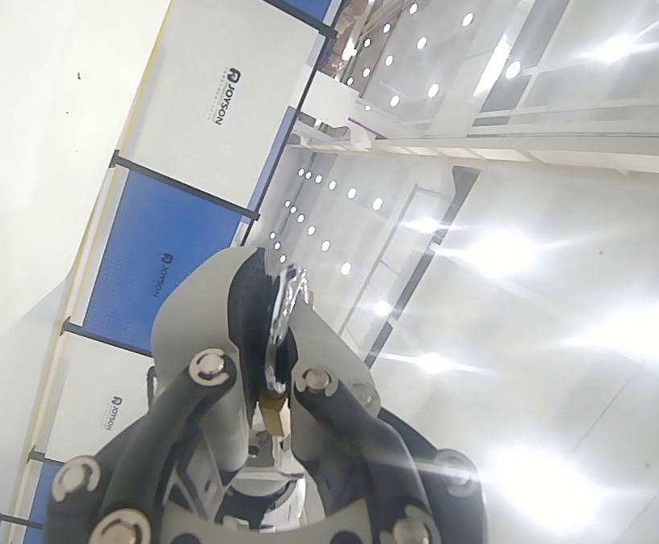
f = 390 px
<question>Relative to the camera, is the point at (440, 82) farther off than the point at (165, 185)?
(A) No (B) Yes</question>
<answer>(B) Yes</answer>
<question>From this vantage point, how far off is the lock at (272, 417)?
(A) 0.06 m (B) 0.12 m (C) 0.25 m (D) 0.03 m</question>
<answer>(B) 0.12 m</answer>
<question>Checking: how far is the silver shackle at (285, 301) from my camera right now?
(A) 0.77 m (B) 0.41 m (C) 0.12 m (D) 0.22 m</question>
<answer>(C) 0.12 m</answer>
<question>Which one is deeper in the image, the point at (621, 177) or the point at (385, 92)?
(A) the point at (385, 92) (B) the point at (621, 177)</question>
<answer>(A) the point at (385, 92)</answer>
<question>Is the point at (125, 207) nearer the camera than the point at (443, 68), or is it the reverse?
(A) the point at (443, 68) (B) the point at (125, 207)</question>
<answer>(B) the point at (125, 207)</answer>
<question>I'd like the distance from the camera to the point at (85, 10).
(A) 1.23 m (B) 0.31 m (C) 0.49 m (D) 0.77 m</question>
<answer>(B) 0.31 m</answer>
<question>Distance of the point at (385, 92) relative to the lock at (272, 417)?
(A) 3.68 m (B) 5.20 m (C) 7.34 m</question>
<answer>(C) 7.34 m</answer>
